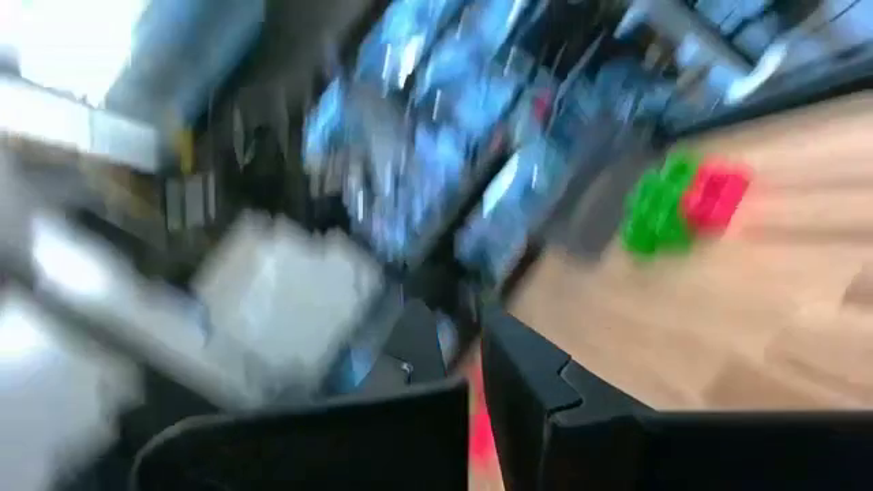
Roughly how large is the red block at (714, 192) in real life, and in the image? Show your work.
Real size ≈ 6.8 cm
Opposite edges: (695, 231), (728, 165)
Size in pixels = √((728 - 695)² + (231 - 165)²) = 74 px
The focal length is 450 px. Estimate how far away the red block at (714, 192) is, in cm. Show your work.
Distance from the camera = focal length × real size / size in pixels = 450 × 6.8 / 74 = 41.4 cm
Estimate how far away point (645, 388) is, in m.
0.36
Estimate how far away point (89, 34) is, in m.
2.05
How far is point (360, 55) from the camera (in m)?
2.18
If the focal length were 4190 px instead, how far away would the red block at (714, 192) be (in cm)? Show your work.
Distance from the camera = focal length × real size / size in pixels = 4190 × 6.8 / 74 = 385.0 cm
